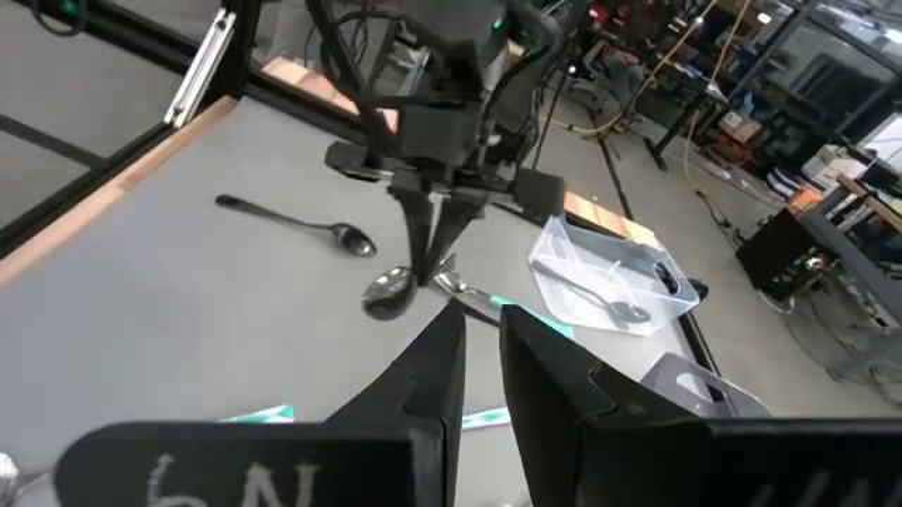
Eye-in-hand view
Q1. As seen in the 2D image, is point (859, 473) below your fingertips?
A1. yes

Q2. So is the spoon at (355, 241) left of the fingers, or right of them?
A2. left

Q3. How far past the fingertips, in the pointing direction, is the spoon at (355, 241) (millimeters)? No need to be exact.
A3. about 377 mm

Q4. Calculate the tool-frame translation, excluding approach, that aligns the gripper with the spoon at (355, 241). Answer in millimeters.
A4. 113 mm to the left and 112 mm down

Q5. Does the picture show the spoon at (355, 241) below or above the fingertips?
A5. above

